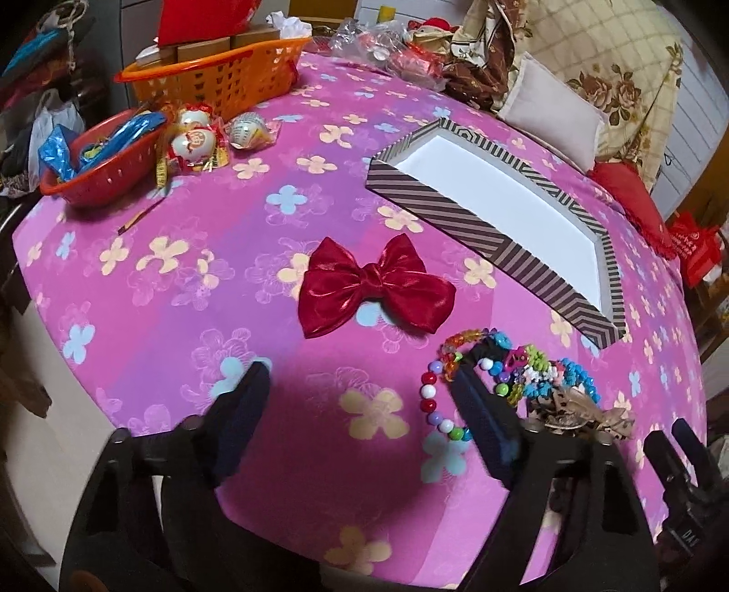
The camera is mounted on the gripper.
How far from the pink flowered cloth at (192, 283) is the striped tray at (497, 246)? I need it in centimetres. 25.9 centimetres
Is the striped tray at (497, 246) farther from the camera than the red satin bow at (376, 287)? yes
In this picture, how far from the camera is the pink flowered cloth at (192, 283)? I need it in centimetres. 18.4 centimetres
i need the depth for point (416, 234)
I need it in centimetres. 25.3 centimetres
